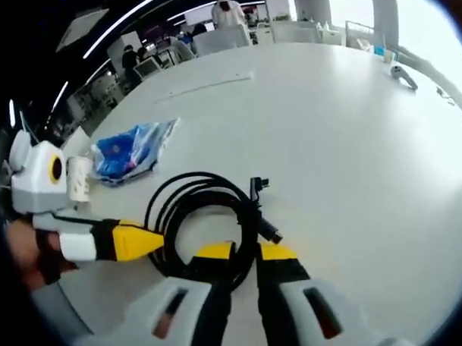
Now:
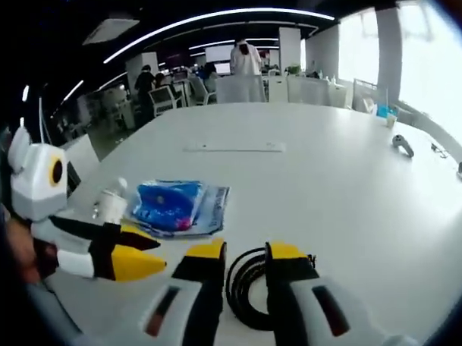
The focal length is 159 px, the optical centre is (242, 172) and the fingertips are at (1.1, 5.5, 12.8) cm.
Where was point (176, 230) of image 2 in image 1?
[124, 173]
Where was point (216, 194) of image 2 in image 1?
[164, 128]
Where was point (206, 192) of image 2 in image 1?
[156, 129]
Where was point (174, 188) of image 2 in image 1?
[125, 133]
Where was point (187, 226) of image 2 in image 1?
[132, 166]
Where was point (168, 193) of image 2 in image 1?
[121, 140]
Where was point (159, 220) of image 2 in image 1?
[114, 169]
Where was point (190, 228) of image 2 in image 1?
[134, 168]
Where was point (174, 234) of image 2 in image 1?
[123, 178]
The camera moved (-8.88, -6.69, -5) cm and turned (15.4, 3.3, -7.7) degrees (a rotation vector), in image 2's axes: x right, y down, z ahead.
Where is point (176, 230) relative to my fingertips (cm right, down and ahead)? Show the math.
Same point in image 1: (124, 173)
Lens distortion: too large to triangulate
Estimated depth ≈ 23.6 cm
Right of the camera ≈ -11.0 cm
Down from the camera ≈ 9.6 cm
Offset = (right, down, depth) - fingertips = (-11.0, 9.6, 23.6) - (1.1, 5.5, 12.8) = (-12.1, 4.1, 10.8) cm
If I closed now, would that point be between the fingertips? no
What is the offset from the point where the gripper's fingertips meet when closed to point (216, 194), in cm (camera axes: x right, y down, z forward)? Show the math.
Same point in image 1: (164, 128)
Lens distortion: too large to triangulate
Estimated depth ≈ 29.3 cm
Right of the camera = (x - centre x) × depth / focal length = (216 - 242) × 29.3 / 159 = -4.8 cm
Down from the camera = (y - centre y) × depth / focal length = (194 - 172) × 29.3 / 159 = 4.1 cm
Offset = (right, down, depth) - fingertips = (-4.8, 4.1, 29.3) - (1.1, 5.5, 12.8) = (-5.9, -1.4, 16.5) cm
If I closed now, would that point be between the fingertips? no
